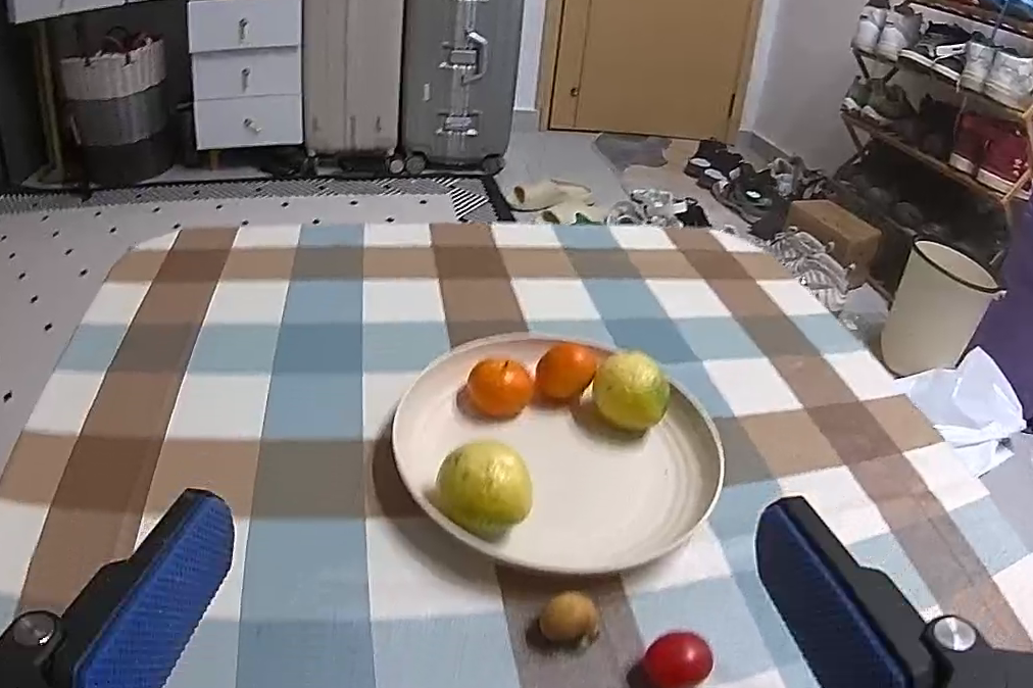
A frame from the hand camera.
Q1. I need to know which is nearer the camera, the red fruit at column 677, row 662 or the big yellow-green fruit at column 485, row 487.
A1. The red fruit is nearer the lens.

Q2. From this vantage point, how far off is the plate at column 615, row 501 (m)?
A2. Depth: 0.362 metres.

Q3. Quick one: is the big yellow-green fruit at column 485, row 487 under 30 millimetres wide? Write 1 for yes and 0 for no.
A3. 0

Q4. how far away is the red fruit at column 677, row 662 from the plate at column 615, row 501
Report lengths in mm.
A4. I get 122 millimetres.

